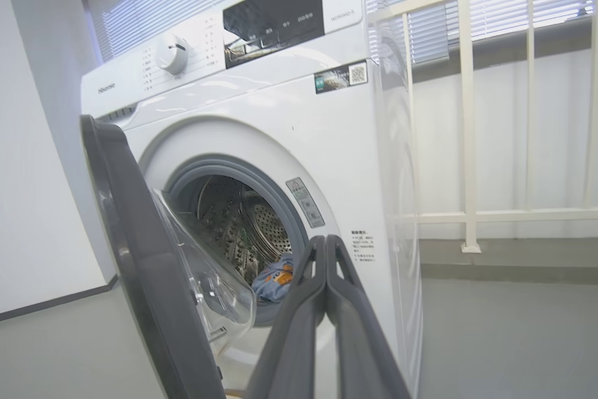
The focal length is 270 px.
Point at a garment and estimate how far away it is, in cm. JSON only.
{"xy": [271, 283], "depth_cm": 54.5}
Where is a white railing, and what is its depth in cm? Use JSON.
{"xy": [473, 216], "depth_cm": 103.1}
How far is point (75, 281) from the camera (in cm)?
135.3
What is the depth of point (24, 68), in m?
1.078
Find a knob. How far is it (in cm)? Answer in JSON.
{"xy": [170, 47], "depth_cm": 37.5}
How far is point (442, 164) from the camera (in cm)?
107.7
